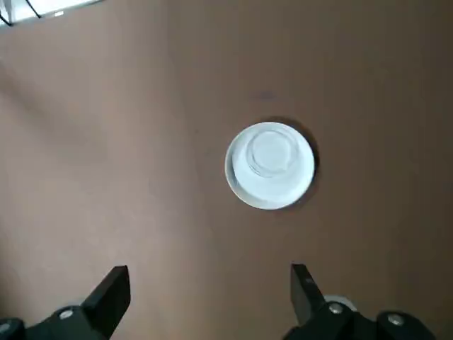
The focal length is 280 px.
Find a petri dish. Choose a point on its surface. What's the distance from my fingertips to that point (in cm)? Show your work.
Where the fingertips would meet: at (212, 267), depth ≈ 15.6 cm
Petri dish: at (270, 153), depth ≈ 58.7 cm
Forward = object depth - fingertip depth = 58.7 - 15.6 = 43.1 cm
Right of the fingertips ≈ 9.9 cm
Down from the fingertips ≈ -9.3 cm
Straight-line distance = sqrt(forward^2 + right^2 + down^2) = sqrt(43.1^2 + 9.9^2 + (-9.3)^2) = 45.2 cm
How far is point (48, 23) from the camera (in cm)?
57.8
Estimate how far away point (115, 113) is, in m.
0.599
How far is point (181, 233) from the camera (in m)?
0.634
